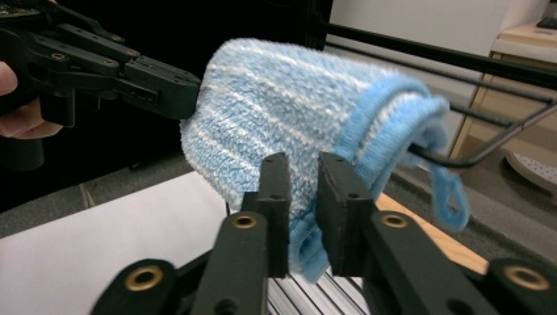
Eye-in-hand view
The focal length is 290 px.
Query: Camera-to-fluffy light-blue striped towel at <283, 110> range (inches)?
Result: Around 6.1 in
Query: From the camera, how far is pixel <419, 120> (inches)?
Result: Around 4.8 in
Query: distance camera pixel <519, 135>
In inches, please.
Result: Around 43.5 in
